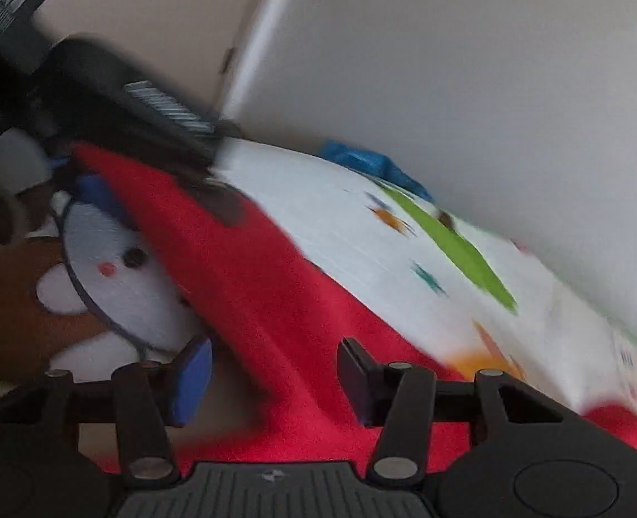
distance camera to the surface at 72,341: 19.0 cm.
the surface at 376,188 compared to the surface at 594,222, nearer: The surface at 376,188.
farther from lens, the surface at 529,237 or the surface at 330,213: The surface at 529,237.
the surface at 275,66 distance from lens: 126.5 cm.
camera depth of the surface at 161,272: 25.4 cm.
distance between the surface at 330,213 and the surface at 72,341: 26.9 cm.
